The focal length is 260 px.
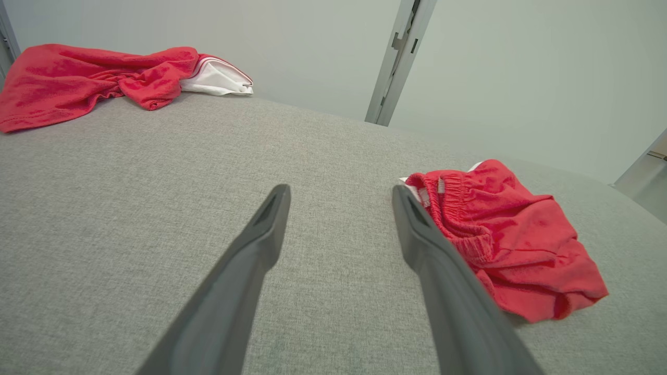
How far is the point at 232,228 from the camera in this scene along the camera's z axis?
0.670 ft

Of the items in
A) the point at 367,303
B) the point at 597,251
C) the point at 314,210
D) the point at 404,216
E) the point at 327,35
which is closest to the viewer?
the point at 404,216

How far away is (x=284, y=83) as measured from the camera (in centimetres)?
70.3

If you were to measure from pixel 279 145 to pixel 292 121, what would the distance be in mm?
83

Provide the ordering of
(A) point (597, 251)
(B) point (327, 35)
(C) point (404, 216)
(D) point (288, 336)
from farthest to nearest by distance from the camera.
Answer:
(B) point (327, 35) > (A) point (597, 251) > (D) point (288, 336) > (C) point (404, 216)

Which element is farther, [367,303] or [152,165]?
[152,165]

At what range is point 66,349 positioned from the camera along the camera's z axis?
5.00 inches

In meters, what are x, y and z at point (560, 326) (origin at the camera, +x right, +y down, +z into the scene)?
(0.190, 0.125, 0.202)

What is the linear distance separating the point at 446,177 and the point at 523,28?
2.209 feet

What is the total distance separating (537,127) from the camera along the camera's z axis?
78.8 centimetres

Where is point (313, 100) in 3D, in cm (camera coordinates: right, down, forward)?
(-5.7, -22.7, 73.2)

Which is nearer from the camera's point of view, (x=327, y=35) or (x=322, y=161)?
(x=322, y=161)

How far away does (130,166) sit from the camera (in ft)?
0.766

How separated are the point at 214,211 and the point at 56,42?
854 millimetres

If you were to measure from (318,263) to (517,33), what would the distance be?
2.593 feet

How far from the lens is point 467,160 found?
0.407 m

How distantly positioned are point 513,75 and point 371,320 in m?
0.806

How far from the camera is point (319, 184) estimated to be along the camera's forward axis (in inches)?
10.63

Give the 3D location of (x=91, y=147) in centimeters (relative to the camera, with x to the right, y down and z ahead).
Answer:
(-24.5, -3.2, 24.5)

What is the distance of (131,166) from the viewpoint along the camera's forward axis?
0.234 m

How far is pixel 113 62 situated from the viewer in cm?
34.5
